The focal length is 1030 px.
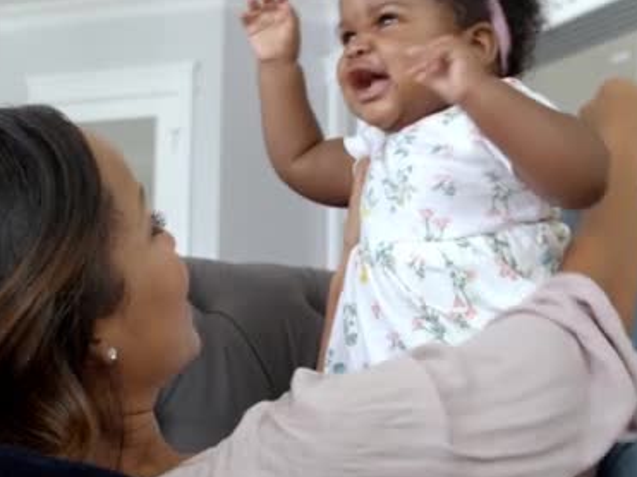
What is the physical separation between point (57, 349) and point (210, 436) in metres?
0.40

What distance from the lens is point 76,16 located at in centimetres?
507

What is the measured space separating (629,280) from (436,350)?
22 cm

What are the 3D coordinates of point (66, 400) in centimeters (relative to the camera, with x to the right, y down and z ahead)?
(-16, 10, 63)

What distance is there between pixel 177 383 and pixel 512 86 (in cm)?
44

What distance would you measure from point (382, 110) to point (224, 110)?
3903 mm

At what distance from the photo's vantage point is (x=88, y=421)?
64 centimetres

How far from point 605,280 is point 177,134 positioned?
4.30m

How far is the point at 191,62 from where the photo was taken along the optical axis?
16.0ft

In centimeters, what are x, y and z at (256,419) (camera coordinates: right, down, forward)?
(-4, 11, 61)

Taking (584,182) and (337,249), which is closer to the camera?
(584,182)

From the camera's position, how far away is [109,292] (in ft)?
2.19

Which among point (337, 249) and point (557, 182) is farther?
point (337, 249)

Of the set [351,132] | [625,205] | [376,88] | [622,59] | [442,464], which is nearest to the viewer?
[442,464]

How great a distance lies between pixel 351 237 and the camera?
107cm

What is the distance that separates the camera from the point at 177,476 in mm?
617

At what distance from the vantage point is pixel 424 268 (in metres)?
0.94

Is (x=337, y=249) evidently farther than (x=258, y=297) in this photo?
Yes

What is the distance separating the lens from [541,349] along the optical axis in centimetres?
60

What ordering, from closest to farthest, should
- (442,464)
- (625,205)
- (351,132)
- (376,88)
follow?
(442,464) → (625,205) → (376,88) → (351,132)

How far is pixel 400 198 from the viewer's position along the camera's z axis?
3.24ft

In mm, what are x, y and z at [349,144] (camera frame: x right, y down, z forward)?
(33, -102, 1117)

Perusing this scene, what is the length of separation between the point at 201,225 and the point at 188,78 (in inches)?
28.4
